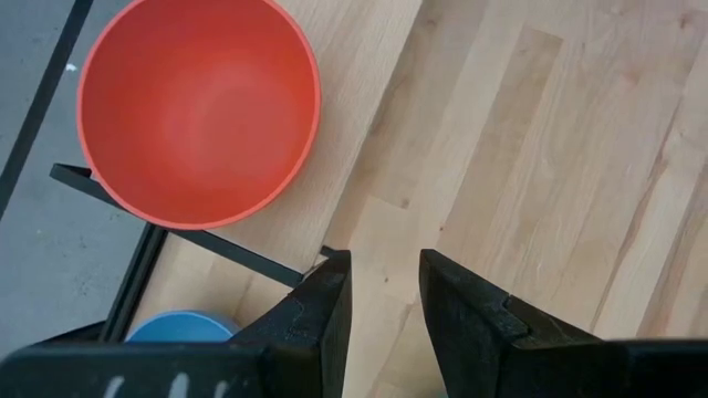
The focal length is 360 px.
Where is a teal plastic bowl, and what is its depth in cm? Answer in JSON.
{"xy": [178, 326], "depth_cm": 35.7}
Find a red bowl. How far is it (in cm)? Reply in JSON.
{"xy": [200, 100], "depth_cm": 26.5}
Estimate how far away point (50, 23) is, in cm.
136.1
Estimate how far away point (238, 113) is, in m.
0.270
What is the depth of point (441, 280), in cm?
8.6
